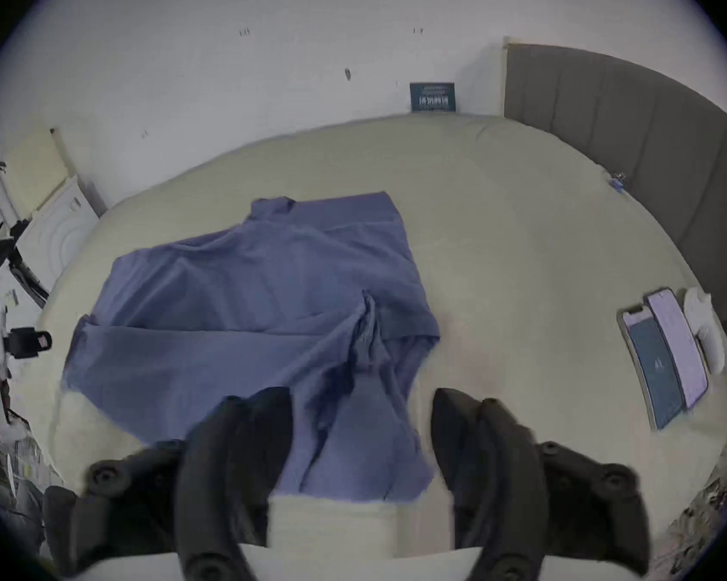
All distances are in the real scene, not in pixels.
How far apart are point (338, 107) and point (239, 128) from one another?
0.423 m

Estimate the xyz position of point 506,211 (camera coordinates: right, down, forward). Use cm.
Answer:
(20.5, -11.2, 30.0)

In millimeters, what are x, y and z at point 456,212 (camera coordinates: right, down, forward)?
(133, -111, 321)

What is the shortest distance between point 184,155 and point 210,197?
0.550 m

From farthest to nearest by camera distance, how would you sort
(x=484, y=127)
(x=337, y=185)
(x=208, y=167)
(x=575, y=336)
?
(x=208, y=167), (x=484, y=127), (x=337, y=185), (x=575, y=336)

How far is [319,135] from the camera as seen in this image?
78.3cm

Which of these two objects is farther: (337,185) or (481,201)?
(337,185)

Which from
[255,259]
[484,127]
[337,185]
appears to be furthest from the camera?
[484,127]

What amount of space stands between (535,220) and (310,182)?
17.15 inches

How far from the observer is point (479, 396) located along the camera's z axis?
180mm

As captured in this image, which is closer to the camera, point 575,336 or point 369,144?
point 575,336

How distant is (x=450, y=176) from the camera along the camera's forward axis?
0.386 m

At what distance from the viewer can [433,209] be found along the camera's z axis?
13.18 inches

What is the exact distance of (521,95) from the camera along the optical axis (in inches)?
20.49

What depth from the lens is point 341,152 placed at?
23.02 inches

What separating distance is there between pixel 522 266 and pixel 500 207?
0.114 meters

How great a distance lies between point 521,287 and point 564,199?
21.7cm

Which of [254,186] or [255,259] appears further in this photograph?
[254,186]

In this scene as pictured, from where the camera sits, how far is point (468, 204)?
1.074 ft

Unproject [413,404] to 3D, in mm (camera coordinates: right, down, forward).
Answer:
(42, 97, 190)

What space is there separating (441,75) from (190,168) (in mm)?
1164

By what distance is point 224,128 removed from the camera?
0.766 m

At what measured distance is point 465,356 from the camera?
0.666 feet
